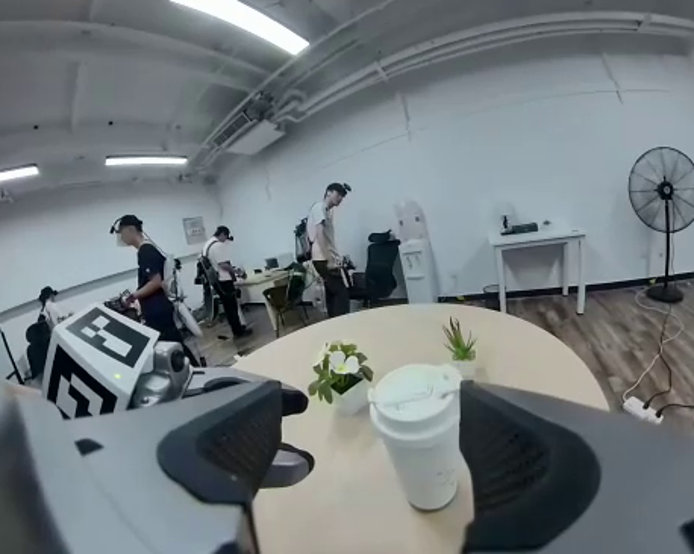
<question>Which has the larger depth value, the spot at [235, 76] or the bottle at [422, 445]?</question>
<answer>the spot at [235, 76]</answer>
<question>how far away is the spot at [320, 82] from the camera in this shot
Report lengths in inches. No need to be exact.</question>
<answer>around 97 inches</answer>
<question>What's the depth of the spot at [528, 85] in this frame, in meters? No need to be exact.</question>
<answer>around 1.56 meters</answer>
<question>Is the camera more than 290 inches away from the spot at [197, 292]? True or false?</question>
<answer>false</answer>
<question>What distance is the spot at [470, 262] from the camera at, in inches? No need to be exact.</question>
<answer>around 95 inches</answer>
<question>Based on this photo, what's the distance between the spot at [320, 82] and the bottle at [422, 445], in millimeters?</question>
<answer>around 3553 millimeters</answer>
